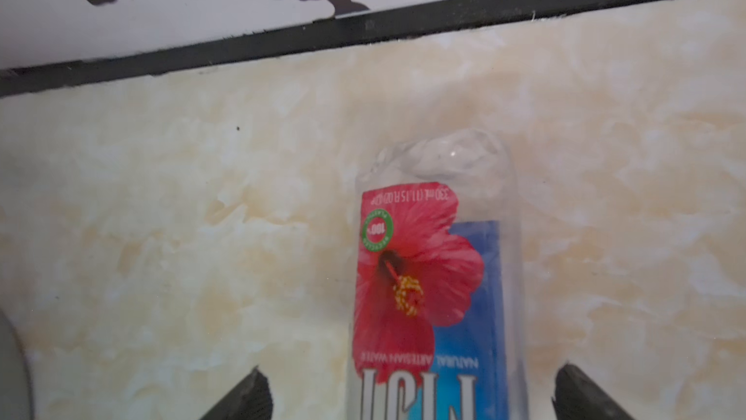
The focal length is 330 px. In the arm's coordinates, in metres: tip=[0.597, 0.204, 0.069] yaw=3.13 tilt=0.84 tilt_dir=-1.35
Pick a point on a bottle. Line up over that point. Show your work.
Bottle: pixel (438, 305)
Going straight down, the gripper lands at: (407, 385)
Error right in the image ~ 0.011 m
Error up in the image ~ 0.020 m
Image right, in the arm's axes = (cos(yaw), sin(yaw)) = (cos(3.13), sin(3.13)) = (-1.000, 0.012)
Image up, in the arm's axes = (-sin(yaw), cos(yaw)) = (-0.012, -1.000)
Move = error right * image right + error up * image up = 0.011 * (-1.000, 0.012) + 0.020 * (-0.012, -1.000) = (-0.011, -0.020) m
New position = tip + move = (0.597, 0.204) + (-0.011, -0.020) = (0.586, 0.184) m
Length of the move = sqrt((-0.011)**2 + (-0.020)**2) = 0.023 m
Lined up to begin with (within 0.02 m)? 0.023 >= 0.02, so no
